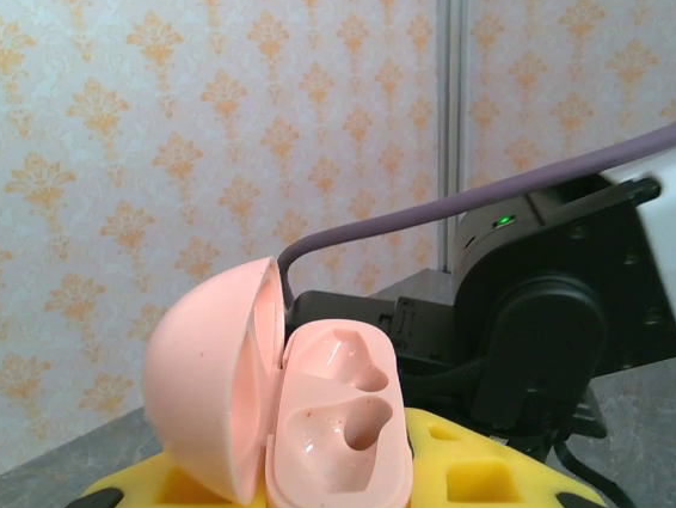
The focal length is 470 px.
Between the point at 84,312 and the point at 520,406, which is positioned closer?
the point at 520,406

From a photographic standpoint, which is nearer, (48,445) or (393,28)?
(48,445)

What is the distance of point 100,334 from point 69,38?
0.997ft

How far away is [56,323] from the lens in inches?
19.14

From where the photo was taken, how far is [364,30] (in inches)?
26.76

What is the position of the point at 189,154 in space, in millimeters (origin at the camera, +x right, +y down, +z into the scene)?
(-173, -115, 546)

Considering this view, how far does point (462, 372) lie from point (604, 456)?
1.271 feet

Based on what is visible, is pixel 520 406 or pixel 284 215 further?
pixel 284 215

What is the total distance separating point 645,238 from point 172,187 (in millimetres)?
497

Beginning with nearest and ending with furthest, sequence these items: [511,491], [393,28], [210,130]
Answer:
1. [511,491]
2. [210,130]
3. [393,28]

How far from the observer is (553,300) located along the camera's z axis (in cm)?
13.7

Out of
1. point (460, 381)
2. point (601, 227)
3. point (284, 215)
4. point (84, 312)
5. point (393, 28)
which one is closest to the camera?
point (601, 227)

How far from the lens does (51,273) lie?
1.554 feet

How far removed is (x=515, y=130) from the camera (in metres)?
0.76

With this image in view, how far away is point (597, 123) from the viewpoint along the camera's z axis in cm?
66.6

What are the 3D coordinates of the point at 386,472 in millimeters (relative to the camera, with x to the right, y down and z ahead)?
(6, 29, 61)

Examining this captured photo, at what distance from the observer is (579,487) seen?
0.203 feet

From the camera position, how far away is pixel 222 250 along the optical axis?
60.1cm

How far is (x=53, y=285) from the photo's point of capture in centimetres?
47.7

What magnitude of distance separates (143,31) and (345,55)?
0.28m

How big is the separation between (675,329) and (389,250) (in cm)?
67.8

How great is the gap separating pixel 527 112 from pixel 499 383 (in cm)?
68.4

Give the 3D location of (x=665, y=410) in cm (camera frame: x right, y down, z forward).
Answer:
(35.0, 16.7, 49.9)
